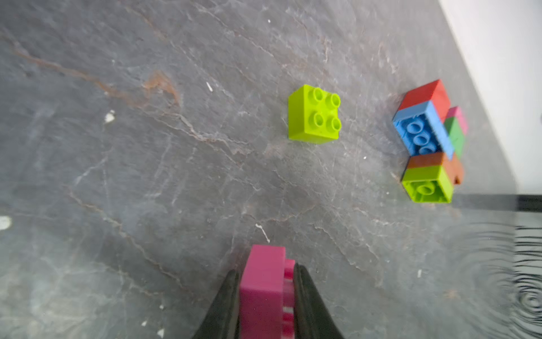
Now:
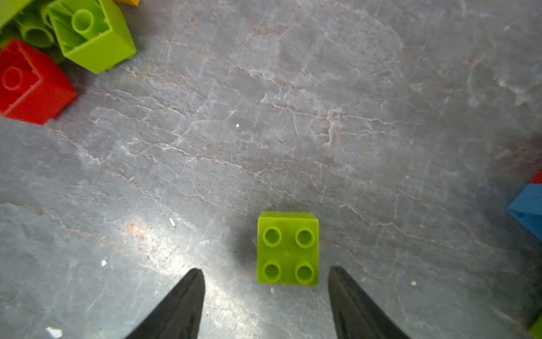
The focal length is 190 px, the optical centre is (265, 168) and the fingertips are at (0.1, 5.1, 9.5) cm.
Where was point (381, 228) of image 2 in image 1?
[351, 123]
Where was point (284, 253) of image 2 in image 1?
[325, 109]
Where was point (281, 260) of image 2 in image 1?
[324, 113]
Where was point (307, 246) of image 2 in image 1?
[337, 106]
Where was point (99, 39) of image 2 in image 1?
out of view
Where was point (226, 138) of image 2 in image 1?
[261, 26]
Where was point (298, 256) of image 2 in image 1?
[332, 112]
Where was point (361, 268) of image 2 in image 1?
[343, 146]
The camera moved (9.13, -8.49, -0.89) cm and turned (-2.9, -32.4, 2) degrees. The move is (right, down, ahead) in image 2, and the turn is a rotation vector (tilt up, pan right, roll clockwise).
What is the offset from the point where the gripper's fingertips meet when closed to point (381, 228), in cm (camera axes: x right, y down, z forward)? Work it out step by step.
Same point in image 1: (351, 123)
Lens distortion: small
Corrected for the turn = (351, 123) rotated by (2.9, 32.4, -2) degrees = (556, 71)
Disparity in x = 556 - 381 = 175 px
Pixels from centre = 556 - 265 = 291 px
Depth = (focal length * move right - pixels from centre * move ahead) / disparity = (190 * 9.13 - 291 * (-0.89)) / 175 = (1734.7 - (-258.99)) / 175 = 1993.69 / 175 = 11.4 cm
Right of the camera ~ 7.0 cm
Down from the camera ~ 3.4 cm
Offset = (right, down, depth) - fingertips = (7.0, 3.4, 11.4) - (0.1, 5.1, 9.5) = (6.9, -1.7, 1.9) cm
Between the fingers? no
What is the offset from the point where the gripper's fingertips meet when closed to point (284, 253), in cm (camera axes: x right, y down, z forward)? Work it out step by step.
Same point in image 1: (325, 109)
Lens distortion: small
Corrected for the turn = (325, 109) rotated by (2.9, 32.4, -2) degrees = (491, 61)
Disparity in x = 491 - 284 = 207 px
Pixels from centre = 491 - 265 = 226 px
Depth = (focal length * move right - pixels from centre * move ahead) / disparity = (190 * 9.13 - 226 * (-0.89)) / 207 = (1734.7 - (-201.14)) / 207 = 1935.84 / 207 = 9.4 cm
Right of the camera ~ 1.0 cm
Down from the camera ~ 3.9 cm
Offset = (right, down, depth) - fingertips = (1.0, 3.9, 9.4) - (0.1, 5.1, 9.5) = (0.9, -1.2, -0.1) cm
Between the fingers? maybe
